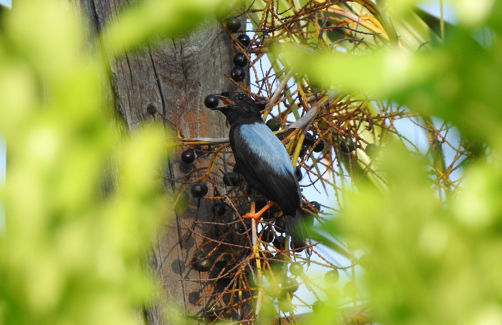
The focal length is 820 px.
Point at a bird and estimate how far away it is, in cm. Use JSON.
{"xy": [263, 161], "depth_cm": 61.7}
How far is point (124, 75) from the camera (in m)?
0.552
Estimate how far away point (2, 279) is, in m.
0.273
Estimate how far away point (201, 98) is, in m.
0.582
